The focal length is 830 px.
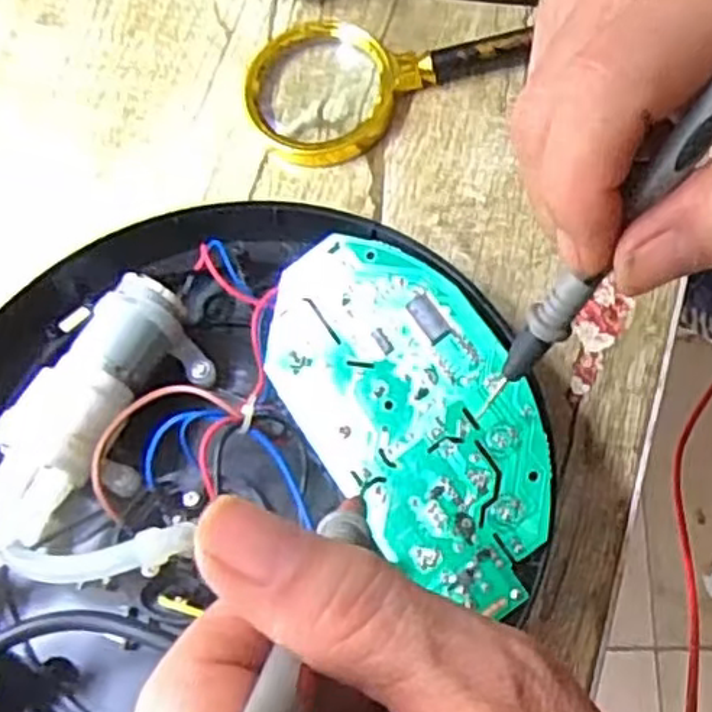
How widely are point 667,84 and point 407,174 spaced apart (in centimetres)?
19.7

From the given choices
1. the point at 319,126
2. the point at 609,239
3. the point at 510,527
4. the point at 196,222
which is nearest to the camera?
the point at 609,239

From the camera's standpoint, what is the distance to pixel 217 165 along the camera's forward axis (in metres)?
0.388

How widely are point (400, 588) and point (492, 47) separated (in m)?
0.282

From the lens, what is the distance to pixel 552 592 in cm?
30.5

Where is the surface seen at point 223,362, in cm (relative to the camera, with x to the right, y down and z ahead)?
(-5.2, 0.3, 33.9)

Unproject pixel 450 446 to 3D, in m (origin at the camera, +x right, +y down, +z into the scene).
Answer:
(0.032, 0.031, 0.279)

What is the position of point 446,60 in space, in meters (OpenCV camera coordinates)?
(0.041, -0.132, 0.370)

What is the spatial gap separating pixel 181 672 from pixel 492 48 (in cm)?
30.1

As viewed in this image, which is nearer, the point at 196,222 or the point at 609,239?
the point at 609,239

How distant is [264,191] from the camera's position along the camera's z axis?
38.1 centimetres

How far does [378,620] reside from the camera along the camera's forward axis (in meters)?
0.151

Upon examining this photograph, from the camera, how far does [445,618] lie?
0.154 metres

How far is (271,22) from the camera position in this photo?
41.2 cm

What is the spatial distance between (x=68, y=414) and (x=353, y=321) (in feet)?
0.336

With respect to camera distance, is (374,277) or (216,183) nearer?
(374,277)

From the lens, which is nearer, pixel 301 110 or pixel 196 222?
pixel 196 222

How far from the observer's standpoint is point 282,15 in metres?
0.411

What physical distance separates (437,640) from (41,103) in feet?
1.174

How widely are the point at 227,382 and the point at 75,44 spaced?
0.202 metres

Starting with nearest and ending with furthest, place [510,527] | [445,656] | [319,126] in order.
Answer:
[445,656], [510,527], [319,126]

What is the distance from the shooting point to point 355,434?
0.958 feet

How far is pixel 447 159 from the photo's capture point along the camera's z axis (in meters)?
0.368
